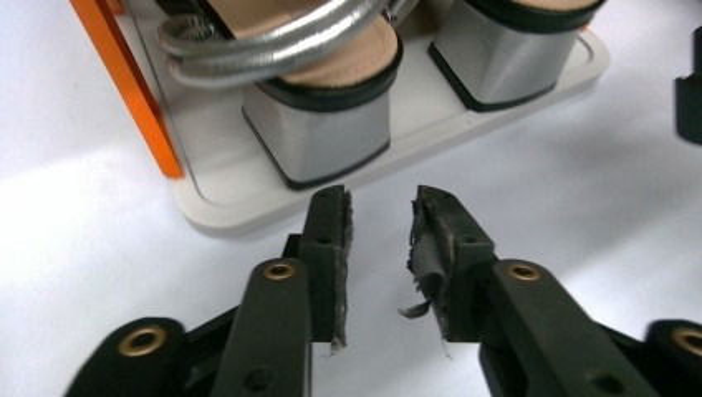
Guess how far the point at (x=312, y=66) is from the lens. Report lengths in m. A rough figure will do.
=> Around 0.11m.
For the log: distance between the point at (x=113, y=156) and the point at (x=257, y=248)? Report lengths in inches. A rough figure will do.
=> Somewhere around 3in.
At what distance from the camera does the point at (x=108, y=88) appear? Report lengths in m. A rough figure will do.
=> Its depth is about 0.18m.
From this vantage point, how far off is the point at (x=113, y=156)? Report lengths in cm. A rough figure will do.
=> Its depth is about 16cm.
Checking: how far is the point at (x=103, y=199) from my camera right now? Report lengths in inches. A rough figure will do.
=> The depth is 6in.
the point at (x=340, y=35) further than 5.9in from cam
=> Nope.
